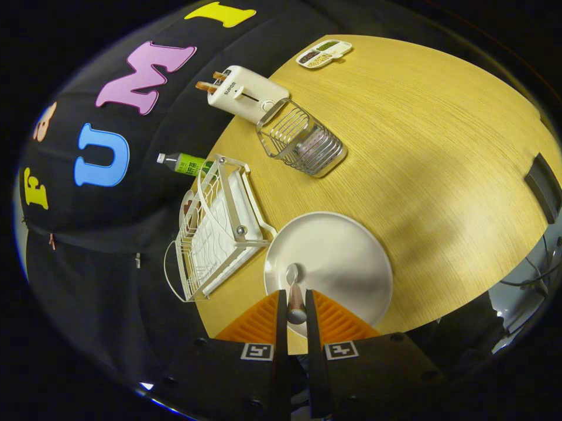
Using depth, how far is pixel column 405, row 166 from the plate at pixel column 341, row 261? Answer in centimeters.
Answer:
About 15.1 cm.
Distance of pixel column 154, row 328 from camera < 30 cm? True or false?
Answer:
False.
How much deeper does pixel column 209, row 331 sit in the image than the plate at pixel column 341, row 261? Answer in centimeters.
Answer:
by 32.7 cm
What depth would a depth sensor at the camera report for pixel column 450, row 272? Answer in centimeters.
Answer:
It's about 12.0 cm away.
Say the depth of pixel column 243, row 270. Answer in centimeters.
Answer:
Somewhere near 38.2 cm.
